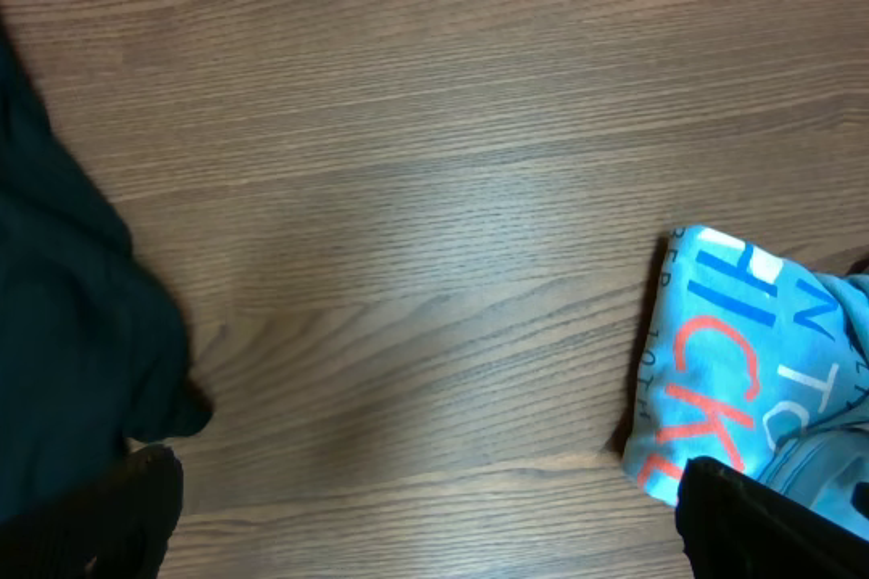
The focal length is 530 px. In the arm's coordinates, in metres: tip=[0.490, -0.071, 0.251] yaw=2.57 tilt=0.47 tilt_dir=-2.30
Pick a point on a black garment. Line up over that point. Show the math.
Black garment: pixel (53, 344)
Where the gripper would land: (401, 345)
Offset right in the image ≈ -0.205 m
Offset up in the image ≈ 0.001 m
Image right, in the arm's axes = (cos(yaw), sin(yaw)) = (cos(2.57), sin(2.57)) = (-0.841, 0.541)
Image up, in the arm's axes = (-sin(yaw), cos(yaw)) = (-0.541, -0.841)
Move = offset right × image right + offset up × image up = -0.205 × (-0.841, 0.541) + 0.001 × (-0.541, -0.841) = (0.172, -0.112) m
New position = tip + move = (0.490, -0.071) + (0.172, -0.112) = (0.662, -0.183) m
Distance to move = √(0.172² + (-0.112)²) = 0.205 m
Lined up to begin with (within 0.02 m)? 0.205 ≥ 0.02, so no
